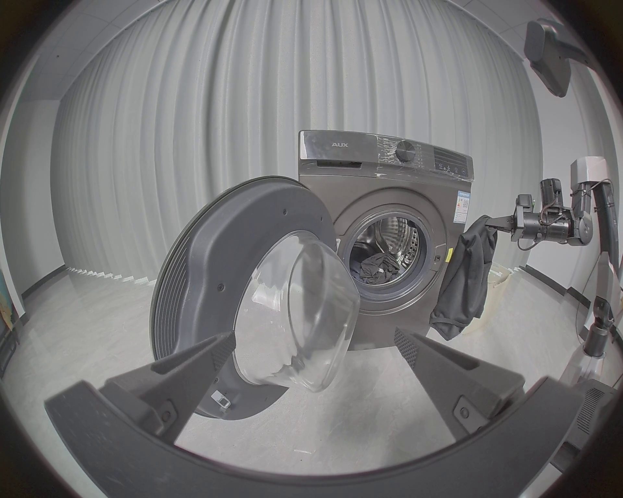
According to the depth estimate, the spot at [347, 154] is 0.406m from the camera.
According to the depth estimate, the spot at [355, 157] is 0.407m from the camera.
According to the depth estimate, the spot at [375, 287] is 0.642m from the camera.
